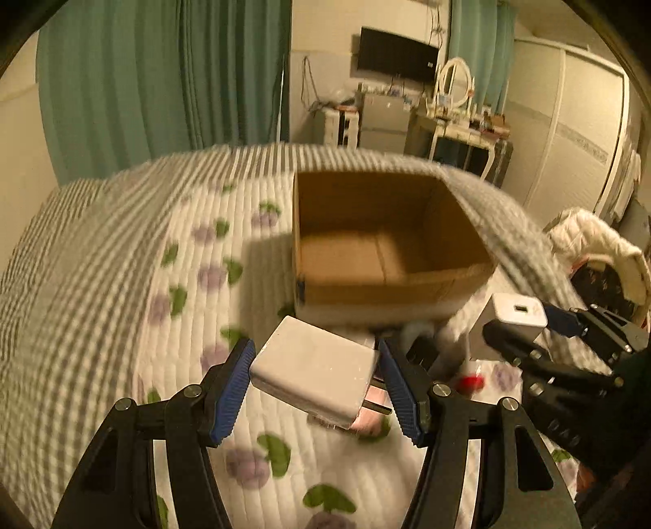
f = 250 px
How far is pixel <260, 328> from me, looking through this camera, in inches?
11.2 in
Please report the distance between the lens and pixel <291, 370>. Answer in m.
0.102 m
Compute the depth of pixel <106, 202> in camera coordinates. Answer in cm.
36.2 cm
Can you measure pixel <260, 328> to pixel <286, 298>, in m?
0.055 m
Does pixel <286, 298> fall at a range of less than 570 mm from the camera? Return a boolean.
true
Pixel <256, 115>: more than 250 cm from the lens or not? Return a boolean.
false
